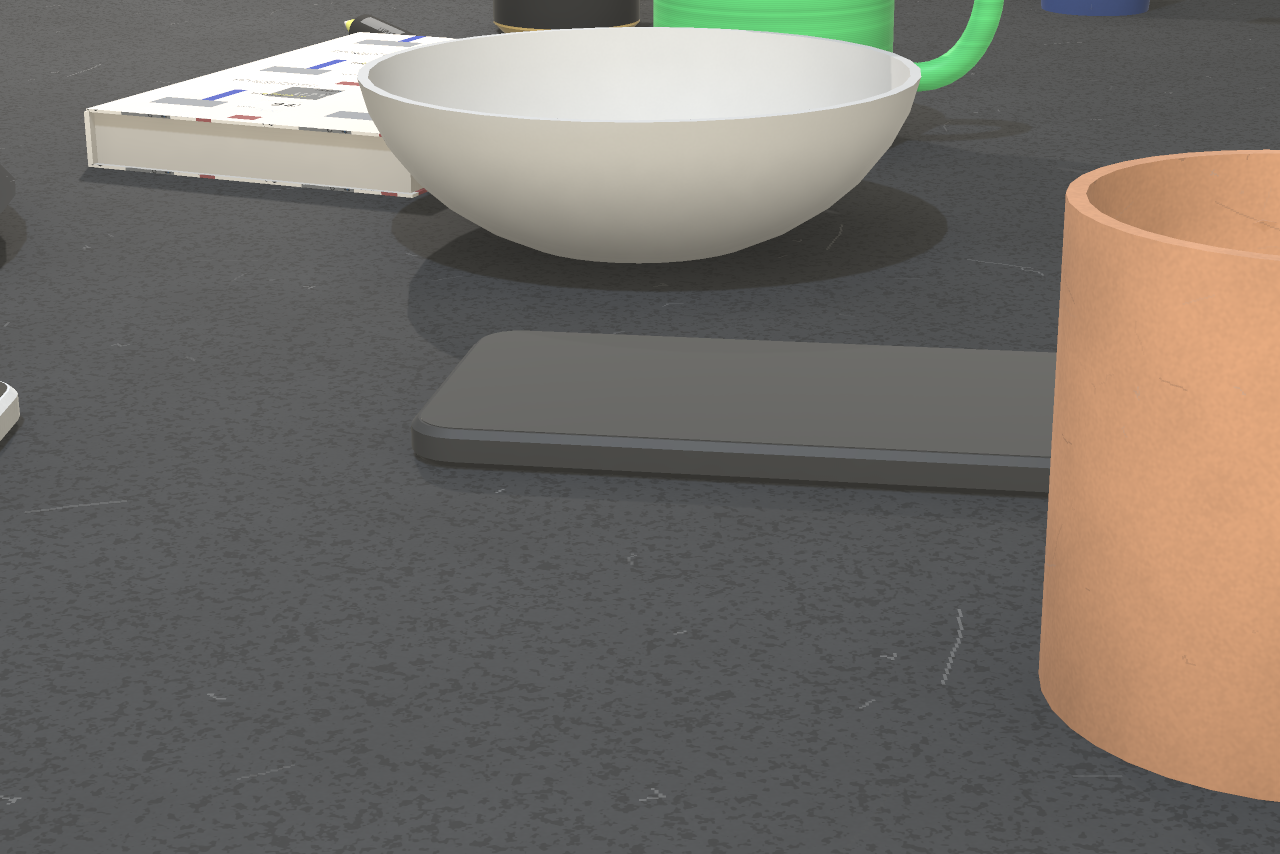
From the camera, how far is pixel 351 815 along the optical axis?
323 mm

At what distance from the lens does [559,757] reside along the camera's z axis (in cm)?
34.0

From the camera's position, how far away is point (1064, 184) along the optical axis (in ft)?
2.340

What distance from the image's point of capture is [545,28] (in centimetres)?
99.0

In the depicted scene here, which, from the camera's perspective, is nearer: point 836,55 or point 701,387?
point 701,387

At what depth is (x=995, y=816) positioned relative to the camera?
322mm

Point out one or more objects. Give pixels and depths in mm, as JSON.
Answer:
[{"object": "mug", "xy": [1169, 470], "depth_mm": 320}, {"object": "bowl", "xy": [639, 163], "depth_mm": 570}]

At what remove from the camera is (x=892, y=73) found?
65.5 centimetres

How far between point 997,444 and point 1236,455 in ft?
0.452

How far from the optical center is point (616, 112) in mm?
707

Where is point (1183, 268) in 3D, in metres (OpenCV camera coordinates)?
(0.074, -0.022, 0.311)

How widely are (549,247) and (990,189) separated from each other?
0.165m

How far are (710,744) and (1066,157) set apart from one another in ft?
1.479

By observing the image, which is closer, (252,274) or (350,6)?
(252,274)

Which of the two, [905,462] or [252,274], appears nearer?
[905,462]

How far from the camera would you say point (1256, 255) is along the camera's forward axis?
0.305 m

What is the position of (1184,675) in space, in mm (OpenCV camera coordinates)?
(78, 36, 327)

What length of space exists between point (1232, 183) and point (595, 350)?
0.180 metres
